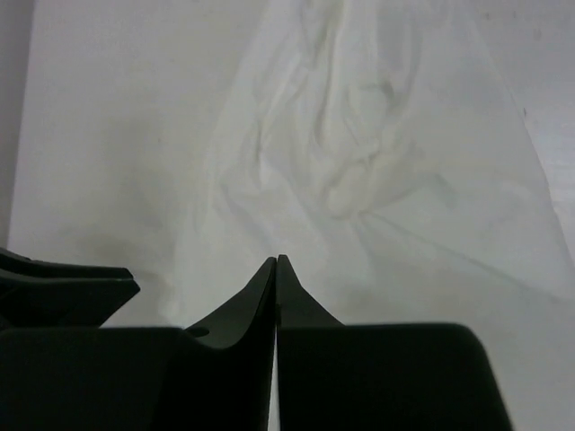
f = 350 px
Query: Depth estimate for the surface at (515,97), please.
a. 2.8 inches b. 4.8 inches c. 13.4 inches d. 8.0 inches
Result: d. 8.0 inches
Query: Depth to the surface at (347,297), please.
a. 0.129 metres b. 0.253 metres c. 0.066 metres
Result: b. 0.253 metres
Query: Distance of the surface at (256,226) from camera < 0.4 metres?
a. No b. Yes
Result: b. Yes
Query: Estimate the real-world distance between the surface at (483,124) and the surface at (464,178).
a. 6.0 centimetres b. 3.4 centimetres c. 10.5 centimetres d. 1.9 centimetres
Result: b. 3.4 centimetres
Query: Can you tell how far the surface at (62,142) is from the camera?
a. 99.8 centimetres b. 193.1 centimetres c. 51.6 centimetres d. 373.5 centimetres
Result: c. 51.6 centimetres
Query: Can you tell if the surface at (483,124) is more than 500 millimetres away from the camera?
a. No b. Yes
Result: a. No
